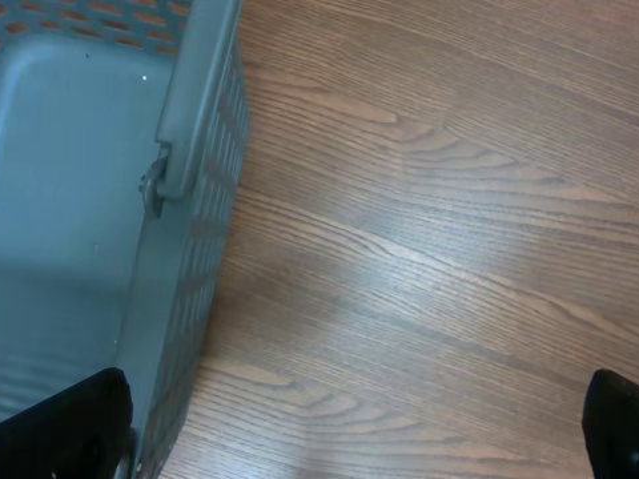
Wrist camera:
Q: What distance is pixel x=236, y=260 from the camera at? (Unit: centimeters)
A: 43.1 centimeters.
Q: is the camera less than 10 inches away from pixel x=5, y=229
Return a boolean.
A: False
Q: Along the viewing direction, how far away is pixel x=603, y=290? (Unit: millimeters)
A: 427 millimeters.
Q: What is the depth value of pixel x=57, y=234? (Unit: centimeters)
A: 42.0 centimeters.
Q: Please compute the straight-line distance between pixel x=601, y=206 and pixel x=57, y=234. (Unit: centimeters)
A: 53.9 centimeters.
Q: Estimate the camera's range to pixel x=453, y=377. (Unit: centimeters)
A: 42.5 centimeters.
